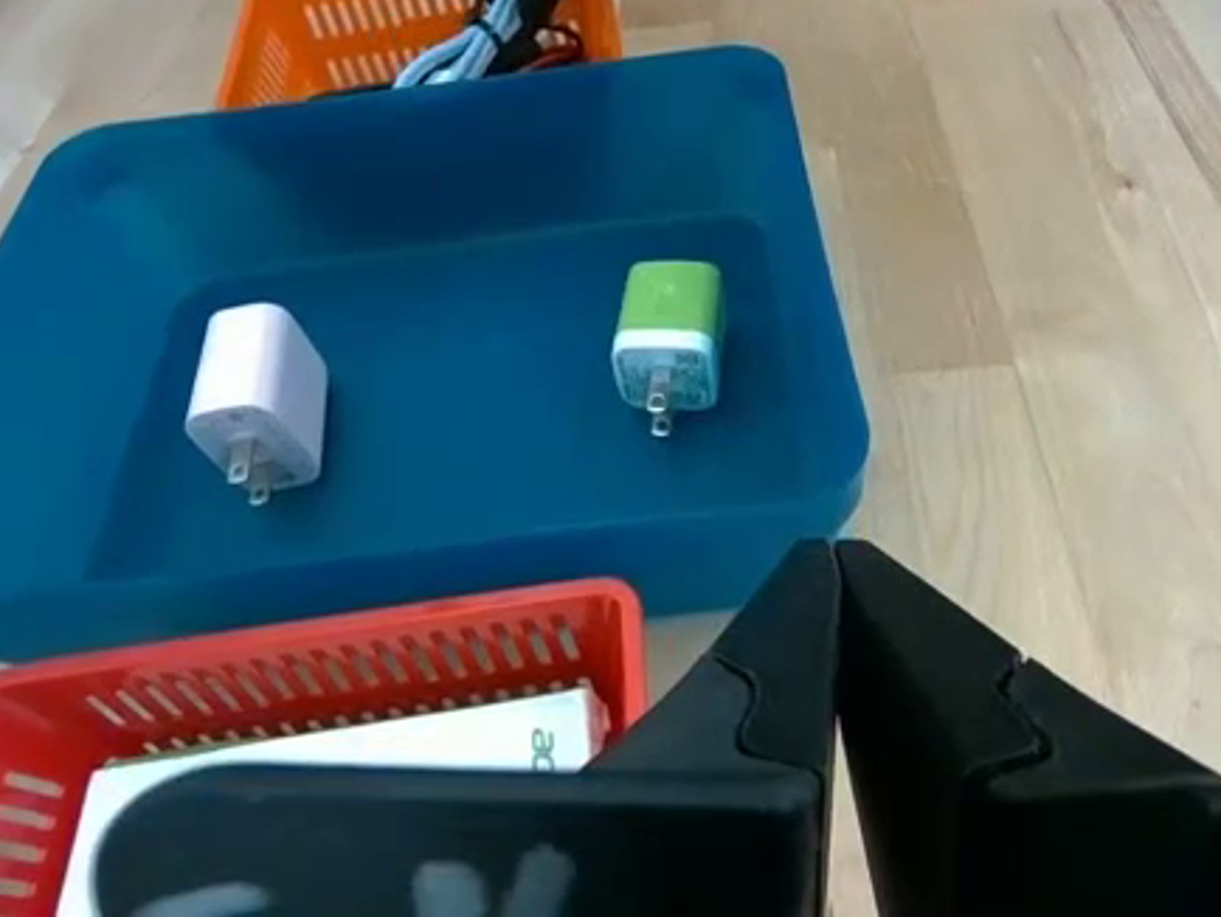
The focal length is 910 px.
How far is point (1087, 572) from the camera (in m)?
0.261
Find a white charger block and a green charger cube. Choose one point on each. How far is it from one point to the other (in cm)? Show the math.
White charger block: at (257, 398), depth ≈ 26.8 cm
Green charger cube: at (668, 341), depth ≈ 28.1 cm
Gap in the image plane ≈ 12.2 cm
Depth gap = 28.1 - 26.8 = 1.3 cm
Total distance = √(gap in the image plane² + depth gap²) = √(12.2² + 1.3²) = 12.3 cm
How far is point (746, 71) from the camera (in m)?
0.315
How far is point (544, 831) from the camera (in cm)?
3.5
